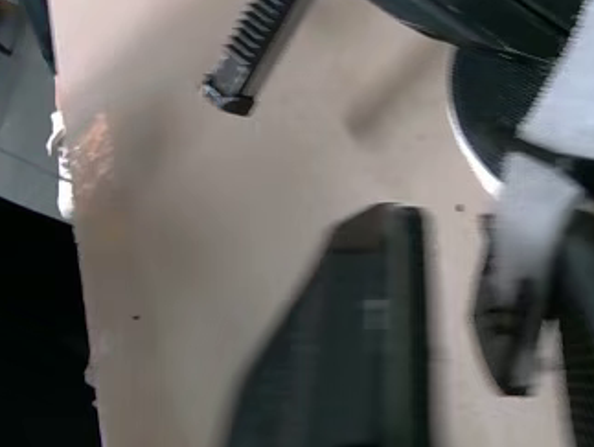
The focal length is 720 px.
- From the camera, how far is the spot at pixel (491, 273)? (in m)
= 0.086
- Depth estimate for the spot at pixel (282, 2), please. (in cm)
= 16.8
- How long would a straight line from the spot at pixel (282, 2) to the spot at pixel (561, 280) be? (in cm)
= 11.7
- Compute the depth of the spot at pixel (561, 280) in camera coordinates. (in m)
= 0.072
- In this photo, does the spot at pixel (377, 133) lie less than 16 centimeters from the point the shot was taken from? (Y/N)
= N
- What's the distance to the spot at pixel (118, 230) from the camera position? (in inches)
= 11.1
